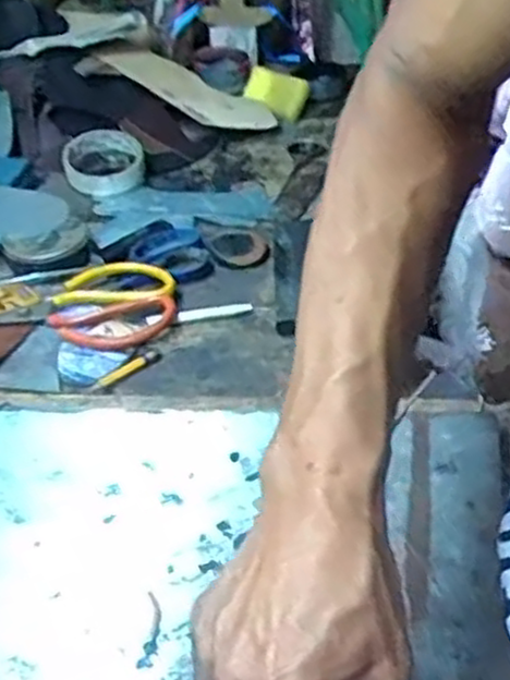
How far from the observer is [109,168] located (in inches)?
35.37

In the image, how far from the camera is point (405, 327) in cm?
36.1

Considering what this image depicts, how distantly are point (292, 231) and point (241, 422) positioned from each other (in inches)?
10.96

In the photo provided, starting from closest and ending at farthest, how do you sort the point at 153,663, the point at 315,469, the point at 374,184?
the point at 315,469 → the point at 374,184 → the point at 153,663

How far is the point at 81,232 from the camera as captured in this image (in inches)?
29.45

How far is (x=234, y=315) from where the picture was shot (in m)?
0.671

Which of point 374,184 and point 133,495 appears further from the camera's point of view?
point 133,495

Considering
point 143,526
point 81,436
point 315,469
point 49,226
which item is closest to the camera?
point 315,469

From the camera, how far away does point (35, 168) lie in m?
0.901

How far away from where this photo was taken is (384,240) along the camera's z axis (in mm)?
367

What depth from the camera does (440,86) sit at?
0.357 meters

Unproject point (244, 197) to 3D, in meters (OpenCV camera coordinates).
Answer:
(-0.011, -0.153, 0.870)

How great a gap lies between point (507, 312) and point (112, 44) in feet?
4.067

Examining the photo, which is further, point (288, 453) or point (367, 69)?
point (367, 69)

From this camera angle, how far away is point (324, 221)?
0.383 meters

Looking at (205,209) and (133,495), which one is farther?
(205,209)

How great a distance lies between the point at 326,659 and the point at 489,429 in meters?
0.233

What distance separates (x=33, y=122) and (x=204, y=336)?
42.6 centimetres

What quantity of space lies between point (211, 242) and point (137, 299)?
107mm

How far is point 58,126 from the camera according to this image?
94.1cm

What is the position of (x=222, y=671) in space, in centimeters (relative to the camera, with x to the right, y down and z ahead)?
(-1.2, 12.6, 31.4)

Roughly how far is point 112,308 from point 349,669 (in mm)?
426

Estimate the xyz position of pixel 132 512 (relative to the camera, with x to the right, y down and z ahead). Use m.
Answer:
(-0.072, 0.102, 0.490)
